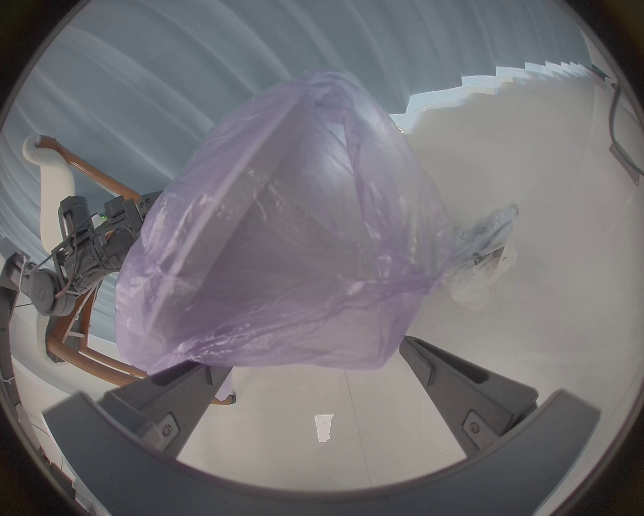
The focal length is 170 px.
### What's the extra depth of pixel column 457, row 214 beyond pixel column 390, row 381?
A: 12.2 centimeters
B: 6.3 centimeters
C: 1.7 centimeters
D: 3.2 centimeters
D

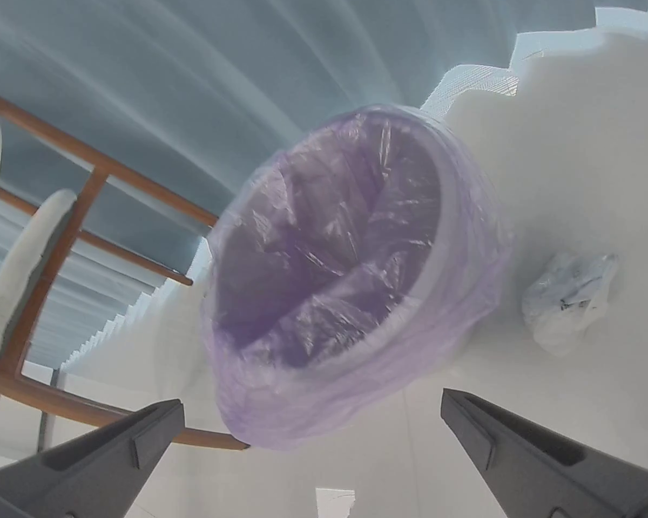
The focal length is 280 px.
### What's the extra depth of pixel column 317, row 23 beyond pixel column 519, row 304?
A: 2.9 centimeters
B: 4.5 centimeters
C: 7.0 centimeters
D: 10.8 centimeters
D

